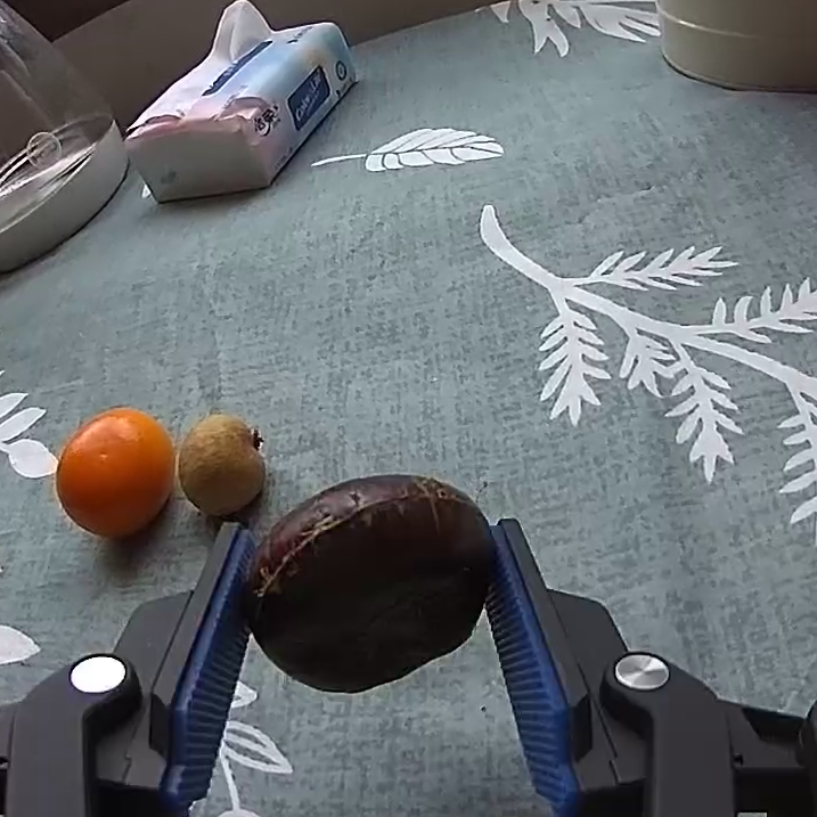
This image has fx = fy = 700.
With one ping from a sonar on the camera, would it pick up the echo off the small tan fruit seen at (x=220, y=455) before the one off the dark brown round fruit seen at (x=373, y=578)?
No

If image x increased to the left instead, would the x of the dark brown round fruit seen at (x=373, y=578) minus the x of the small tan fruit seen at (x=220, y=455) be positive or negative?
Negative

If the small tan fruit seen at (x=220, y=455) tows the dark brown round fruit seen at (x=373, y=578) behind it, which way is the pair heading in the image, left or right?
Left

